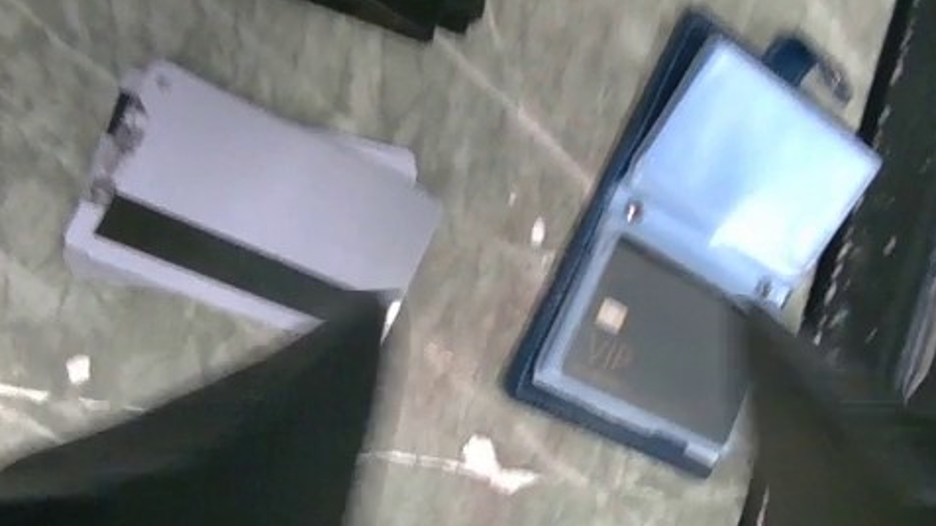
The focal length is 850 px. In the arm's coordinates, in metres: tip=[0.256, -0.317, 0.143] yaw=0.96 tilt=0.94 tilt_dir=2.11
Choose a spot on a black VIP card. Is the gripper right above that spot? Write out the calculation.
Black VIP card: at (650, 354)
Spot straight below the gripper: (376, 252)
Gap right in the image ≈ 0.101 m
Gap up in the image ≈ -0.041 m
Image right, in the arm's axes = (cos(yaw), sin(yaw)) = (cos(0.96), sin(0.96)) = (0.574, 0.819)
Image up, in the arm's axes = (-sin(yaw), cos(yaw)) = (-0.819, 0.574)
Move = gap right × image right + gap up × image up = 0.101 × (0.574, 0.819) + (-0.041) × (-0.819, 0.574) = (0.092, 0.059) m
New position = tip + move = (0.256, -0.317) + (0.092, 0.059) = (0.348, -0.258) m
Length of the move = √(0.092² + 0.059²) = 0.109 m
Lined up (within 0.02 m)? 0.109 ≥ 0.02, so no
